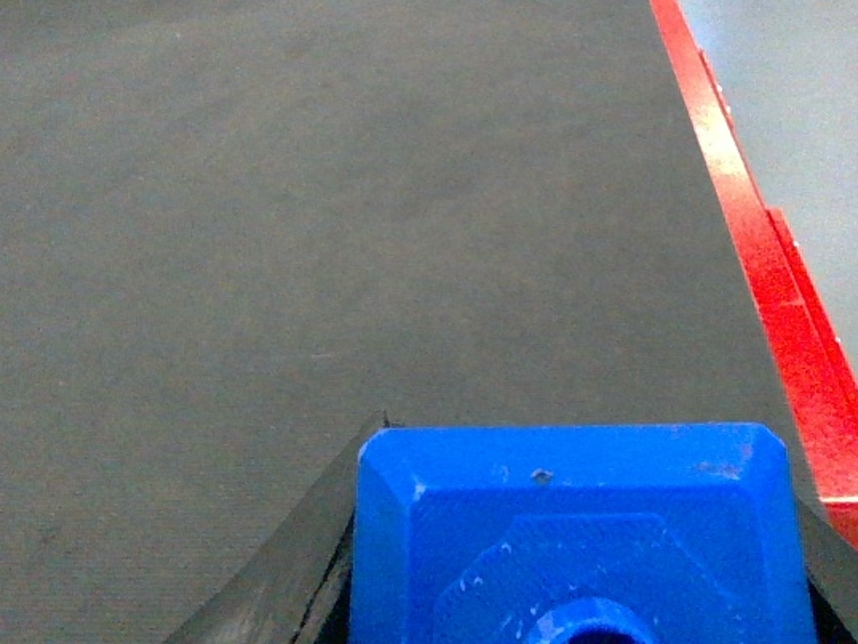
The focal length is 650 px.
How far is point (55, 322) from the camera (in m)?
0.471
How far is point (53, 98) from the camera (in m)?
0.806
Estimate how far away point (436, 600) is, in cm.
6.1
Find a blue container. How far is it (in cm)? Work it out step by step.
Position in the image: (617, 532)
Opposite edges: (355, 533), (798, 533)
Size in pixels = 798 - 355 = 443 px
Actual size: about 4.6 cm
Depth = focal length * actual size / size in pixels = 650 * 4.6 / 443 = 6.7 cm
